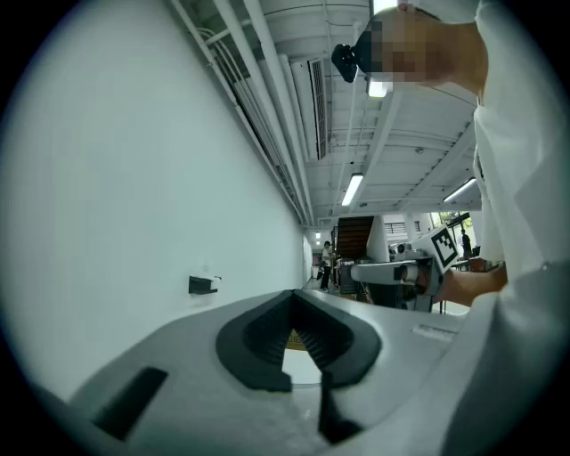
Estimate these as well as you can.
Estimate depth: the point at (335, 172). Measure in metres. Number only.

2.45

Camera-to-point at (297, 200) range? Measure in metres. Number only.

3.19

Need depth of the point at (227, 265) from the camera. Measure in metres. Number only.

0.97

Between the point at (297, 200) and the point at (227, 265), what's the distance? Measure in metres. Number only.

2.52

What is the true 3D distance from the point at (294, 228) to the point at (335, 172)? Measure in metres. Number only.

1.75

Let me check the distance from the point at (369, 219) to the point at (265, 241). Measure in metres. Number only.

3.88

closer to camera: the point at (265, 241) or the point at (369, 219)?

point at (265, 241)

